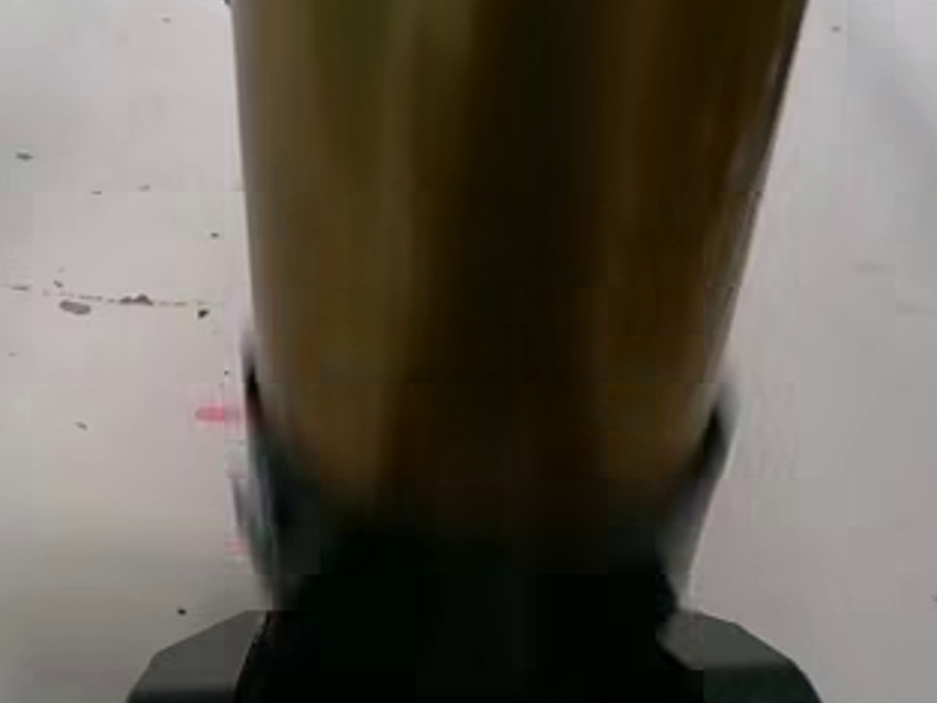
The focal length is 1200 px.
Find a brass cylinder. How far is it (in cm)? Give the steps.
Position in the image: (444, 393)
Edge pixels: (246, 175), (761, 175)
Span in pixels = 761 − 246 = 515 px
True span ≈ 2.7 cm
Distance = focal length × true span ÷ span in pixels = 1200 × 2.7 ÷ 515 = 6.3 cm
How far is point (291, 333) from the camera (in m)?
0.066
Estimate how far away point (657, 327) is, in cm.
6.4
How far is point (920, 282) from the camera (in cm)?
16.6
